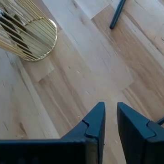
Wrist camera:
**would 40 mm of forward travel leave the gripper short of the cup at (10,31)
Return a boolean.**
true

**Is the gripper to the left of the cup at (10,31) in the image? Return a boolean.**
false

